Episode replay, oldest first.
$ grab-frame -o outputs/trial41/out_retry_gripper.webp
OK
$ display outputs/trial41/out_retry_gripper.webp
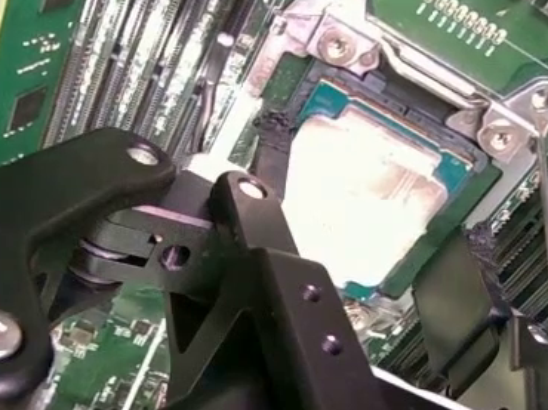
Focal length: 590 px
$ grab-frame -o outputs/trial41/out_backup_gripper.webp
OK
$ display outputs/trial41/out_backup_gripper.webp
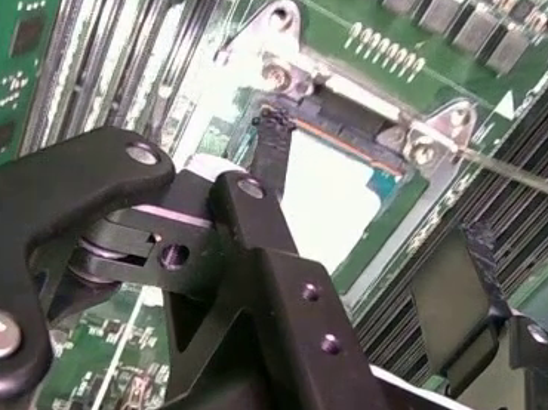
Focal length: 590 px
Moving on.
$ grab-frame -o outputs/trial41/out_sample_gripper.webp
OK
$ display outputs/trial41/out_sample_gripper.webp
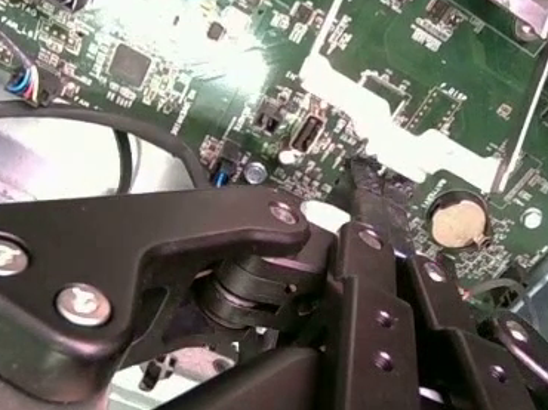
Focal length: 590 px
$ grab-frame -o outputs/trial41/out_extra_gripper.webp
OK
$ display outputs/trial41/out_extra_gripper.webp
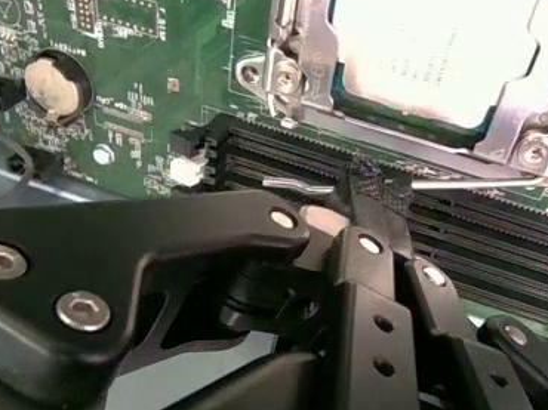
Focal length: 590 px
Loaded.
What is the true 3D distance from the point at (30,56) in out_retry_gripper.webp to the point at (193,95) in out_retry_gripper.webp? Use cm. 3.8 cm
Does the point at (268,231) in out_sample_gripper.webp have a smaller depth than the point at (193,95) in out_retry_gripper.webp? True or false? true
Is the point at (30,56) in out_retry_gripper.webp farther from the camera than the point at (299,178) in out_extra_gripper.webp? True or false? false
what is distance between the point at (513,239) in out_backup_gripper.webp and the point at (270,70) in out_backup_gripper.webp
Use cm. 9.3 cm
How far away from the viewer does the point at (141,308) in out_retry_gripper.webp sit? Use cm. 19.3 cm
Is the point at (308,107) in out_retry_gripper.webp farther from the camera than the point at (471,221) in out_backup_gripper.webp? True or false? false
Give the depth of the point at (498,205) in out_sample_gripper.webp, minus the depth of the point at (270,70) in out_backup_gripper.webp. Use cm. 5.2 cm
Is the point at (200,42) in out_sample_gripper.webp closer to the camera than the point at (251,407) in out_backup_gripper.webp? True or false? false
